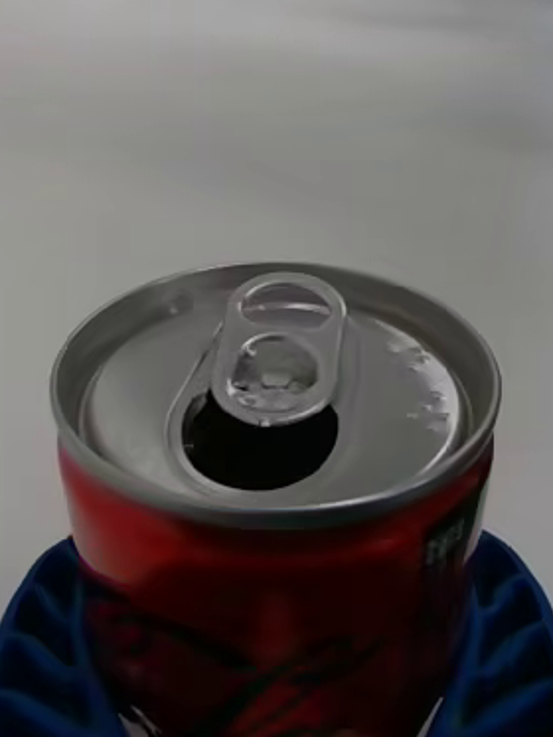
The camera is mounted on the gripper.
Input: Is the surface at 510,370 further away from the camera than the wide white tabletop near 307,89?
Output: no
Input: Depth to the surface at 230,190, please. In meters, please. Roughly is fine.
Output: I'd say 0.34 m.
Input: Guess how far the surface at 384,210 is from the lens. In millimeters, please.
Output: The depth is 338 mm.
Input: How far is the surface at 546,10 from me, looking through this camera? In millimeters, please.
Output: About 630 mm.
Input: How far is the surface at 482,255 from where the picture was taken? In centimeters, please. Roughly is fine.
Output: Close to 32 cm.
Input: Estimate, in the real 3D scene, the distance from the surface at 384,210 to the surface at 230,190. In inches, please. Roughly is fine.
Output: approx 3 in
